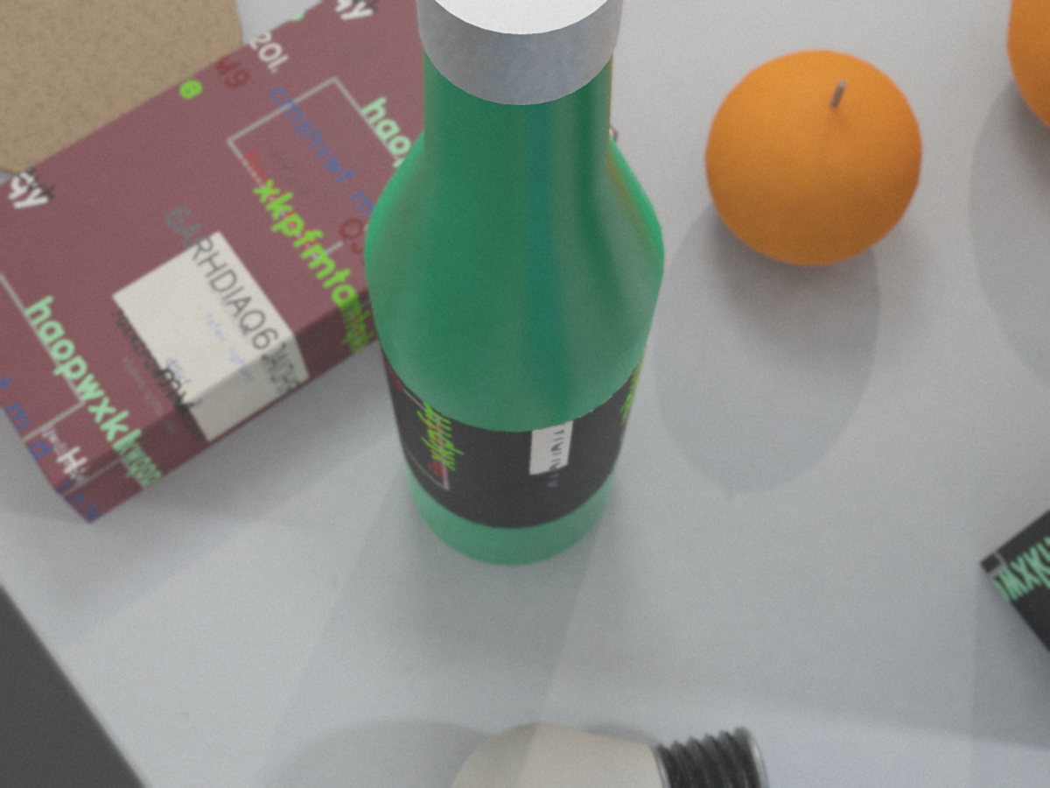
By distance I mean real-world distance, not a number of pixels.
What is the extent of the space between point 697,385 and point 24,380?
7.54 inches

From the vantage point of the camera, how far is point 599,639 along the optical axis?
386 mm

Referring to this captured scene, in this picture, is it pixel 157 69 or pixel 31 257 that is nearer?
pixel 31 257

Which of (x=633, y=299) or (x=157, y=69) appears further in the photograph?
(x=157, y=69)

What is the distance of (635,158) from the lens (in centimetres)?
44.2

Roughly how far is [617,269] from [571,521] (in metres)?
0.128

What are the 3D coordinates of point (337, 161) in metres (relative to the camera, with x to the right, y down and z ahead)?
(-0.054, -0.067, 0.399)

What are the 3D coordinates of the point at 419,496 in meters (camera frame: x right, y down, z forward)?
(-0.029, 0.028, 0.376)

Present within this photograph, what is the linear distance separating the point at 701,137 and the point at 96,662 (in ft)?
0.799

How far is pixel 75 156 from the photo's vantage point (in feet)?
1.307

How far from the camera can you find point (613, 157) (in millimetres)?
242

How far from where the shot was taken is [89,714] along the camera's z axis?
113.1 centimetres

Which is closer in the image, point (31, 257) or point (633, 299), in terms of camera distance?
point (633, 299)

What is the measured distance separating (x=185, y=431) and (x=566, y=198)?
192 millimetres

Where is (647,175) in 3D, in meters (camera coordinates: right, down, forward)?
(0.039, -0.070, 0.440)

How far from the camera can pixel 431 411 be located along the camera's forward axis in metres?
0.290

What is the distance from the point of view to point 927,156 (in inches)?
17.47

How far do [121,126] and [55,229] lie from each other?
37 mm

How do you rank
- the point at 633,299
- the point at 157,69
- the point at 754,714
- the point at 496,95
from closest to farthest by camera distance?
the point at 496,95 < the point at 633,299 < the point at 754,714 < the point at 157,69

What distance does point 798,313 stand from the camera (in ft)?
1.389

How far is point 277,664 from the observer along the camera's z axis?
38.2 cm

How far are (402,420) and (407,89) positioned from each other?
0.427 feet

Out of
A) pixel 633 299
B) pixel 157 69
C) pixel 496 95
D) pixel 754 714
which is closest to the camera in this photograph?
pixel 496 95
